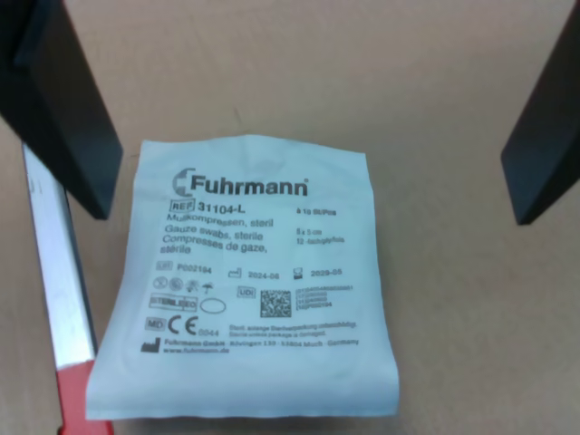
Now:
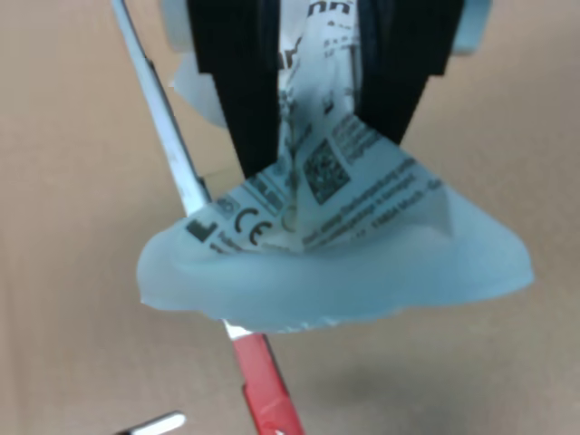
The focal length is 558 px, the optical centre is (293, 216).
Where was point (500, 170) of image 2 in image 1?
[407, 187]
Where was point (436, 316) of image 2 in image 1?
hidden
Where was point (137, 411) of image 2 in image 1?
out of view
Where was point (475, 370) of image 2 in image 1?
[356, 416]
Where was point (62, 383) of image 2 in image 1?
out of view
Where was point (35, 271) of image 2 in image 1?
out of view
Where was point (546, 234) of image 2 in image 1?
[452, 259]
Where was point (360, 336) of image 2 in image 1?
hidden
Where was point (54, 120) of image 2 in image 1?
out of view
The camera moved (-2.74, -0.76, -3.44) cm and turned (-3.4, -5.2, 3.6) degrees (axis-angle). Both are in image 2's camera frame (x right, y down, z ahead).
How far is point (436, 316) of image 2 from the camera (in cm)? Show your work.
Match in image 1: hidden, so can't triangulate
Estimated depth ≈ 20.9 cm
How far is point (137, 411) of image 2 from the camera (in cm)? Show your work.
Match in image 1: out of view, so can't triangulate
Estimated depth ≈ 19.6 cm
